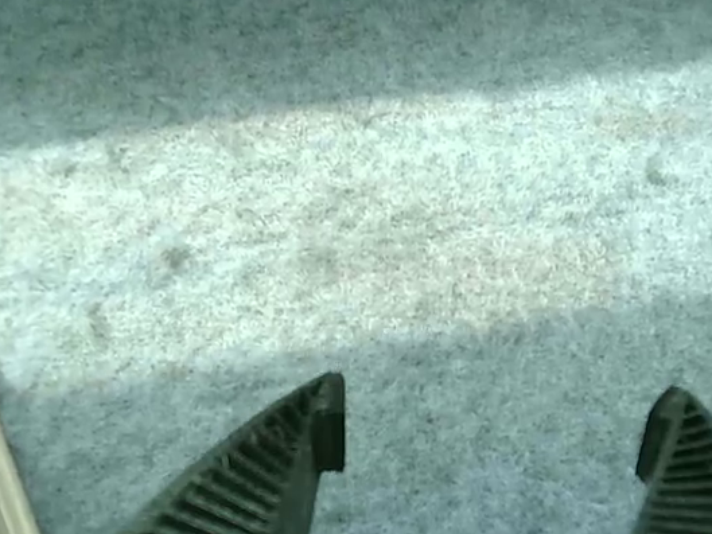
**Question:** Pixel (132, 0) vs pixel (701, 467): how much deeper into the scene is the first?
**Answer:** 0.154 m

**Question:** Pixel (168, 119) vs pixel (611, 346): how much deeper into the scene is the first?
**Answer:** 0.041 m

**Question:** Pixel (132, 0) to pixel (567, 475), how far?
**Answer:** 0.230 m

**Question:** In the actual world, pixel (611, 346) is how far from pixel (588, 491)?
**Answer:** 0.042 m

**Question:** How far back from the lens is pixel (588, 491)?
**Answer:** 0.155 m

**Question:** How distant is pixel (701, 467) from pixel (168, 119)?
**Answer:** 0.189 m

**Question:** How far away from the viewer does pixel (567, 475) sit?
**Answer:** 0.157 m

